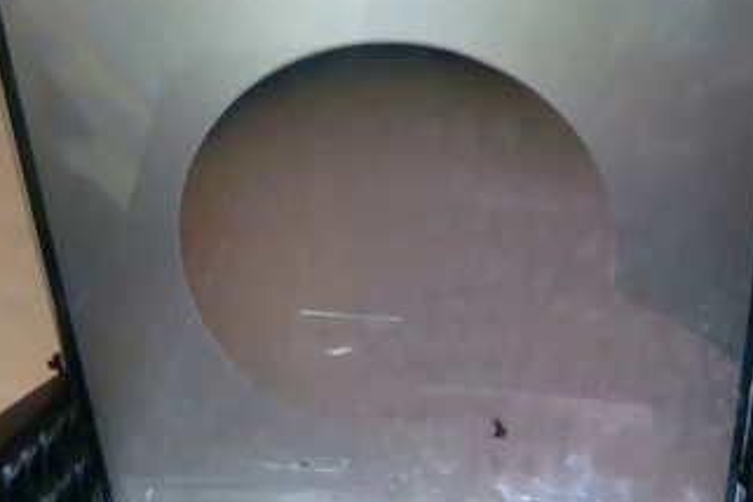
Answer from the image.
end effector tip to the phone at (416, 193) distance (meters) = 0.034
